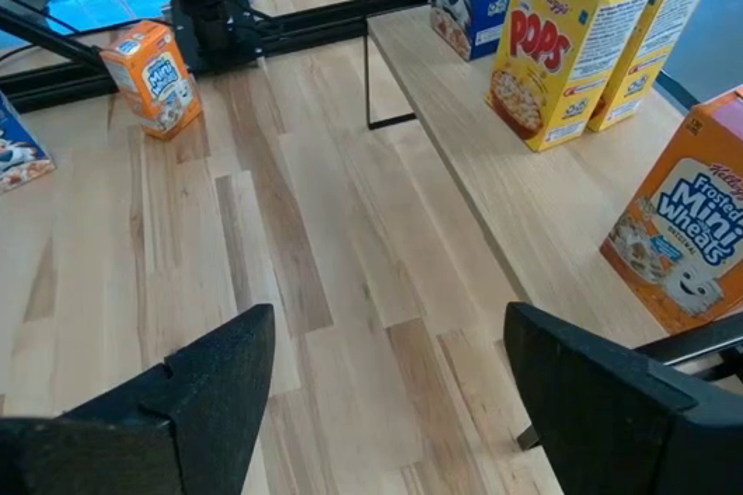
Is the gap between the fingertips and the orange box at (x=697, y=247) smaller than 300 millimeters?
yes

how far do I still have to push forward to be even with the yellow box at (x=569, y=25)
(Unit: millimeters) Roughly is fine.
208

Looking at the gripper, is the yellow box at (x=569, y=25) off to its left or its right?
right

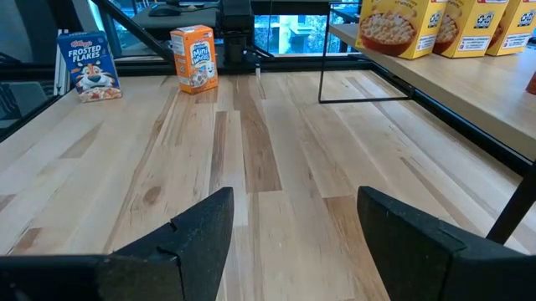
Is the gap between the fingertips and the yellow box at (x=471, y=17) smaller than 600 millimeters?
yes

